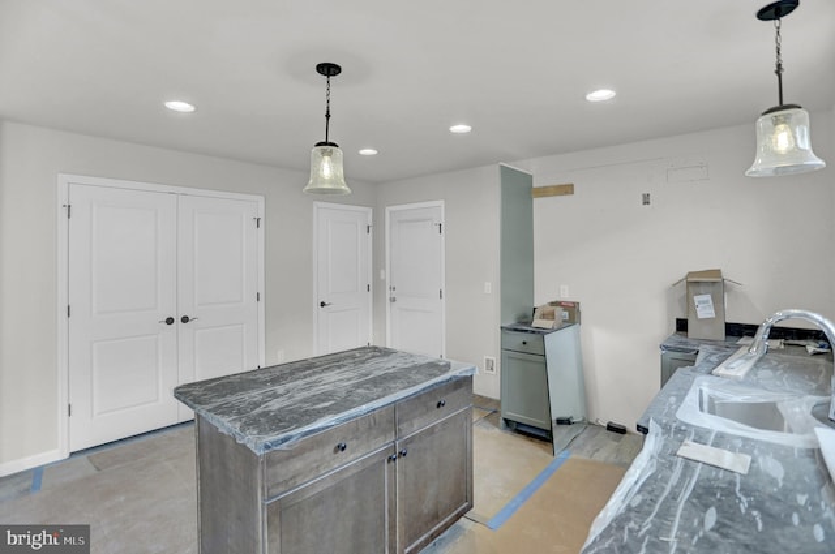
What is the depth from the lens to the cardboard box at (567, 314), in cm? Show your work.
Edge pixels: (547, 303), (579, 303)
Actual size across the view ≈ 28.2 cm
Apparent size = 579 - 547 = 32 px
Focal length ≈ 430 px
Depth = focal length * actual size / apparent size = 430 * 28.2 / 32 = 378.9 cm
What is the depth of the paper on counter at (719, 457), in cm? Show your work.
Edge pixels: (679, 447), (750, 465)
Actual size across the view ≈ 19.5 cm
Apparent size = sqrt((750 - 679)^2 + (465 - 447)^2) = 73 px
Depth = focal length * actual size / apparent size = 430 * 19.5 / 73 = 114.9 cm
